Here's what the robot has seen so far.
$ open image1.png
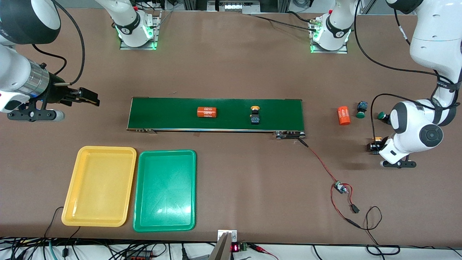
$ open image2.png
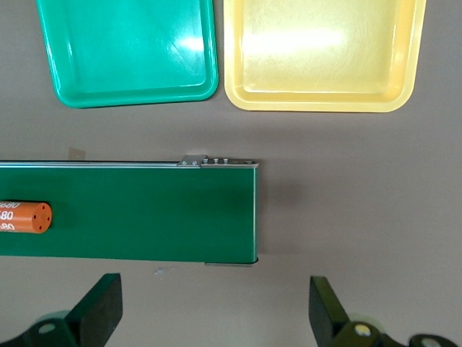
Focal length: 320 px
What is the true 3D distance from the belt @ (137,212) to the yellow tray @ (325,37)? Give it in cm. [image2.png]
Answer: approx. 37.5cm
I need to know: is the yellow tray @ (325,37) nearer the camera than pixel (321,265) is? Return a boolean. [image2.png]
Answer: true
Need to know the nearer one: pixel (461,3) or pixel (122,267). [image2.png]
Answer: pixel (461,3)
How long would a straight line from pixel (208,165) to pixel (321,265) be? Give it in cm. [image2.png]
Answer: approx. 27.3cm
